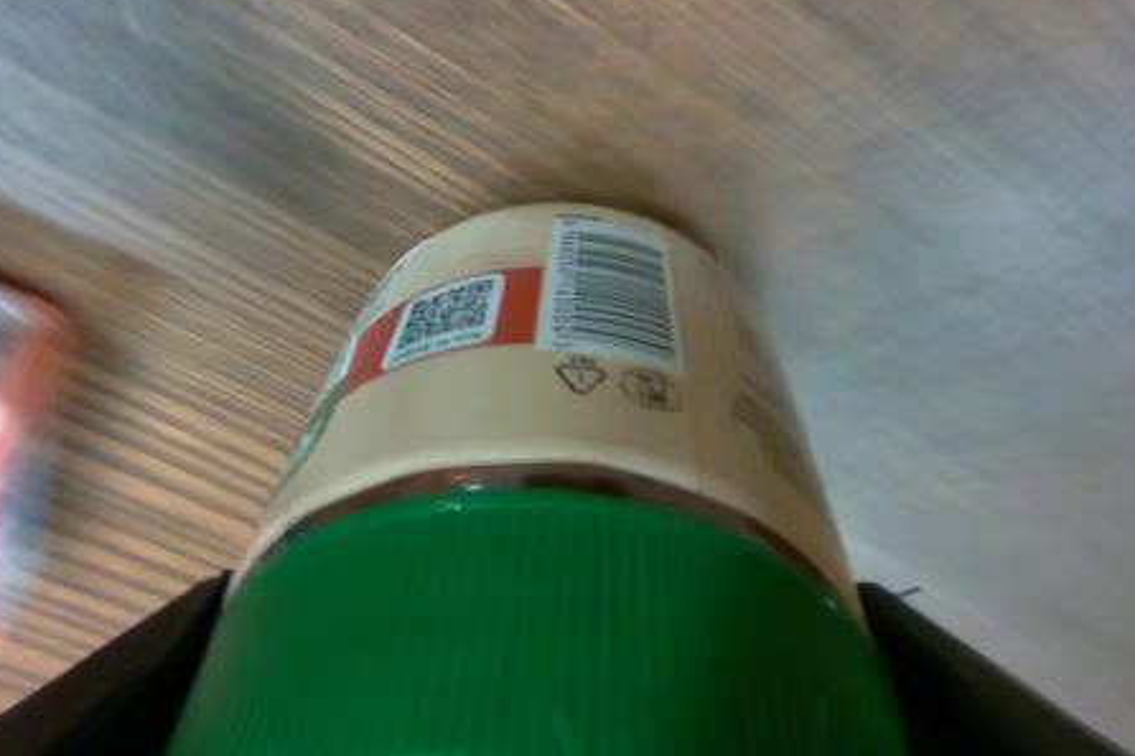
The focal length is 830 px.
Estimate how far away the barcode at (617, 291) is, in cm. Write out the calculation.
Actual size ≈ 1.5 cm
Edges: (548, 281), (669, 299)
Apparent size = √((669 − 548)² + (299 − 281)²) = 122 px
Distance = focal length × actual size / apparent size = 830 × 1.5 / 122 = 10.2 cm
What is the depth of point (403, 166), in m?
0.125
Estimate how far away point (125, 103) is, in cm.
12.0
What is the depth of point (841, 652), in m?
0.068
